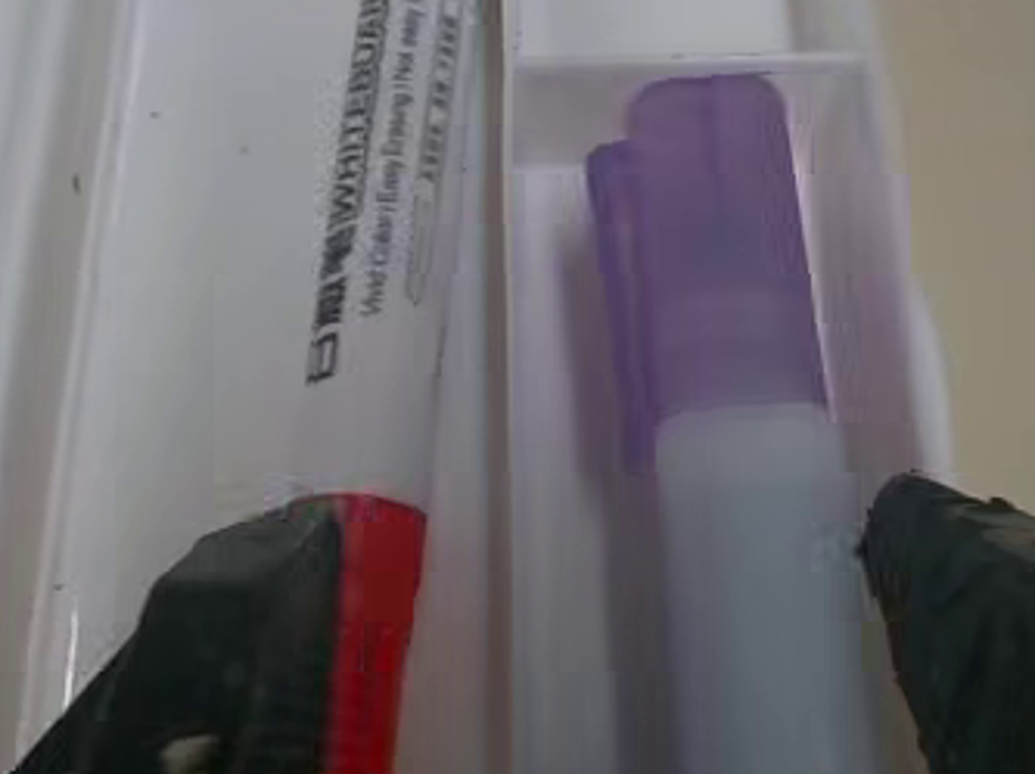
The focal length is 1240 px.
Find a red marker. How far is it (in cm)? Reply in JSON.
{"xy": [399, 175], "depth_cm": 12.4}
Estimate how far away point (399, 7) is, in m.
0.13
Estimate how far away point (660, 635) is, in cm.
12.0
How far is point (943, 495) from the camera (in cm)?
10.6
